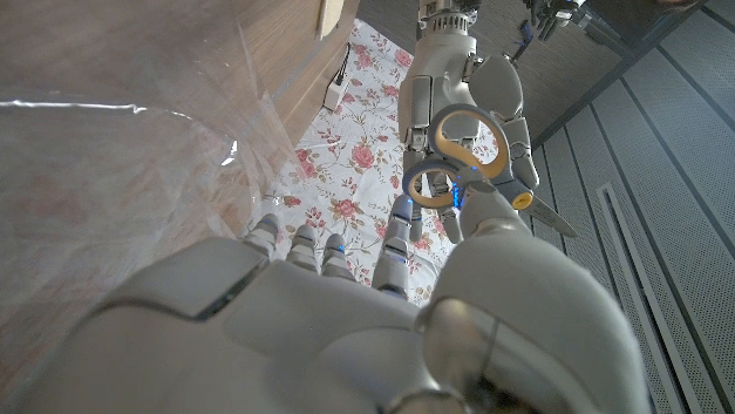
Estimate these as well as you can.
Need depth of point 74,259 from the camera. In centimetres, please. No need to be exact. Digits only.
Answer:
22
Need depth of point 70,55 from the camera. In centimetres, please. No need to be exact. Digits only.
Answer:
16
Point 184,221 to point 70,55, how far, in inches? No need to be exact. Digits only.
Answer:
9
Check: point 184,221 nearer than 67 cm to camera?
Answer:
yes
